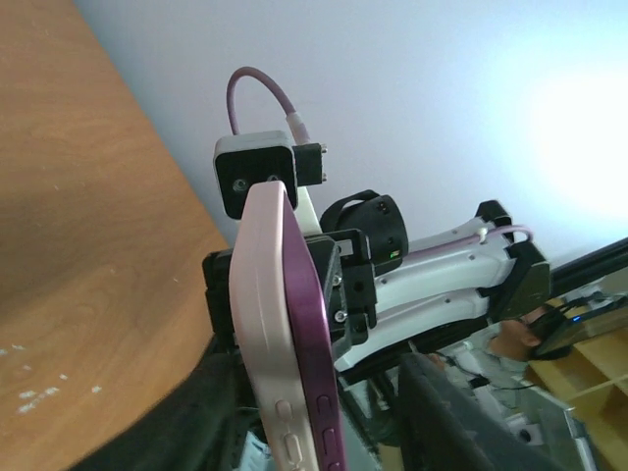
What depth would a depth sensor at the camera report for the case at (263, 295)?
7.8 cm.
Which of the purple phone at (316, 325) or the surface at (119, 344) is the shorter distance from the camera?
Should be the purple phone at (316, 325).
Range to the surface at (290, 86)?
The depth is 69.2 cm.
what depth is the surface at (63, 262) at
It's roughly 36.1 cm from the lens.
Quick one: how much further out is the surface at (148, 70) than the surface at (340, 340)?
The surface at (148, 70) is farther by 48.5 cm.
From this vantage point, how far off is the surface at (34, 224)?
Depth: 35.2 cm.
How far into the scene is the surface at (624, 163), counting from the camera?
Maybe 70.9 cm.
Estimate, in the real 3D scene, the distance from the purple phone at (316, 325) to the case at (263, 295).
My estimate is 1.3 cm.
